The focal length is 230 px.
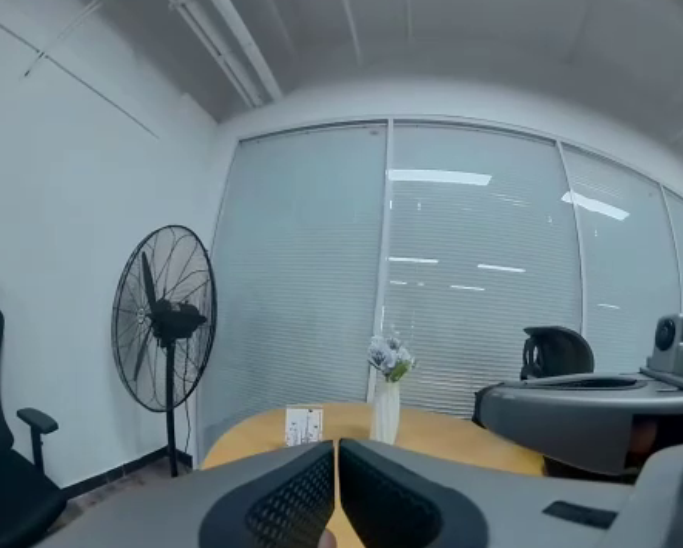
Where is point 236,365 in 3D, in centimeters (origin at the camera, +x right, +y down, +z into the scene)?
(-62.9, 52.2, 123.3)

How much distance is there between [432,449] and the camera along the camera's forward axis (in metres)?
0.533

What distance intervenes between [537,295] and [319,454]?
134.4 centimetres

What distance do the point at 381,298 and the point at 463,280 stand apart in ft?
1.367

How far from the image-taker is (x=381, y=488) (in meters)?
0.058

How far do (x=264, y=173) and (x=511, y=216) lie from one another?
1525 millimetres

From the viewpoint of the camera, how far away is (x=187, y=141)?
1.485m

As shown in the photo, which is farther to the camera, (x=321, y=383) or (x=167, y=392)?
(x=321, y=383)

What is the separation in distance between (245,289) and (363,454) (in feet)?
4.576

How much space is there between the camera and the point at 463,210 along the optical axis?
3.840ft

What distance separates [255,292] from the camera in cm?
132.1

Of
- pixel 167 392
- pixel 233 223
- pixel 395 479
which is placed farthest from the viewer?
pixel 233 223

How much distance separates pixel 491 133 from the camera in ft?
4.161

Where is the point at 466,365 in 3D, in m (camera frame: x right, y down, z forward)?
(0.598, 0.411, 0.961)

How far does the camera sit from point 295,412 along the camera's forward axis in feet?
1.571

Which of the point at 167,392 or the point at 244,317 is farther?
the point at 244,317

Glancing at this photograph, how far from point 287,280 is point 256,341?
0.396m

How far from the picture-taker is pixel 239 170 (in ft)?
5.306

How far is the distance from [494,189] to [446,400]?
115.8 cm

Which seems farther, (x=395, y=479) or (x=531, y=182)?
(x=531, y=182)

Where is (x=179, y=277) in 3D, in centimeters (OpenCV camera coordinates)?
(-67.3, -1.1, 86.6)

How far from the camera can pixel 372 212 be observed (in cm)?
127.9

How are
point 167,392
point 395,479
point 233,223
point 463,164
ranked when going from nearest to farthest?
point 395,479, point 167,392, point 463,164, point 233,223
